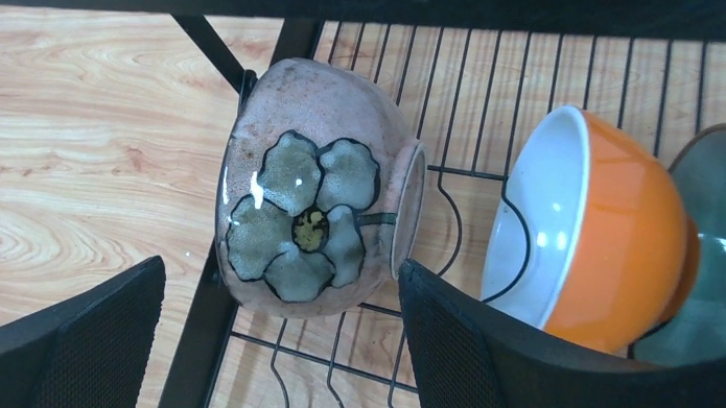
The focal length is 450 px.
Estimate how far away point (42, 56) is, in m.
0.435
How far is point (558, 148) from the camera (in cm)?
21.1
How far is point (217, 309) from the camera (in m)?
0.257
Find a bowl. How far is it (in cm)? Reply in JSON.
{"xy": [603, 285], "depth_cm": 15.3}
